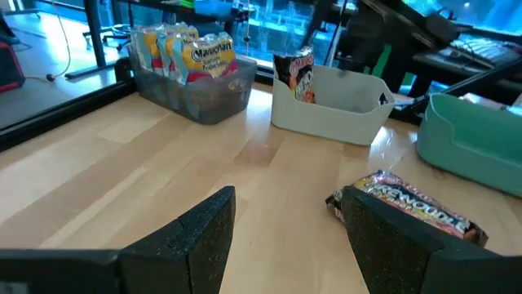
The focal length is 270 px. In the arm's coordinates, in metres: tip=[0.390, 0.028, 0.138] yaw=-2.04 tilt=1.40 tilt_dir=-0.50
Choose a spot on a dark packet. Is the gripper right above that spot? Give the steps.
Dark packet: pixel (302, 74)
Where the gripper would land: below the picture
Gap right in the picture: about 0.061 m
Gap up in the picture: about 0.364 m
Picture right, in the arm's axes = (cos(yaw), sin(yaw)) = (cos(-2.04), sin(-2.04)) = (-0.452, -0.892)
Picture up, in the arm's axes = (-sin(yaw), cos(yaw)) = (0.892, -0.452)
Move = gap right * picture right + gap up * picture up = 0.061 * (-0.452, -0.892) + 0.364 * (0.892, -0.452) = (0.297, -0.219) m
Goal = tip + move = (0.390, 0.028) + (0.297, -0.219) = (0.687, -0.191) m
Length of the move = sqrt(0.297^2 + (-0.219)^2) = 0.369 m
Lined up (within 0.02 m)? 0.369 >= 0.02, so no
